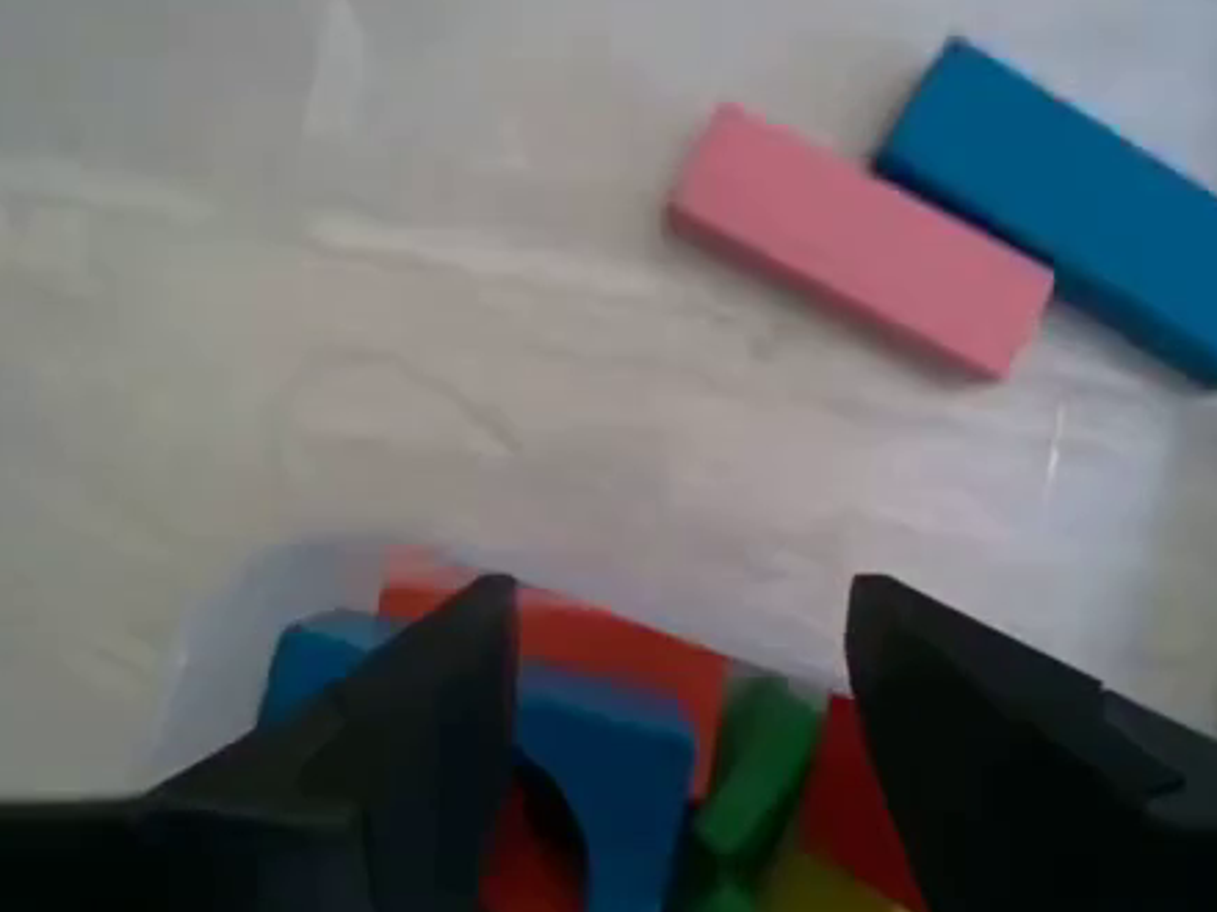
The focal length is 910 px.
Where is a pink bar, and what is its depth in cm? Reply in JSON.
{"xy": [858, 241], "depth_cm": 17.7}
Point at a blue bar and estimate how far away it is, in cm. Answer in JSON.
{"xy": [1102, 216], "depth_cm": 17.6}
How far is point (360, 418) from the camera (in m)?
0.189
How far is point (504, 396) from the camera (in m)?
0.189
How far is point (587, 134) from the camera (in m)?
0.190
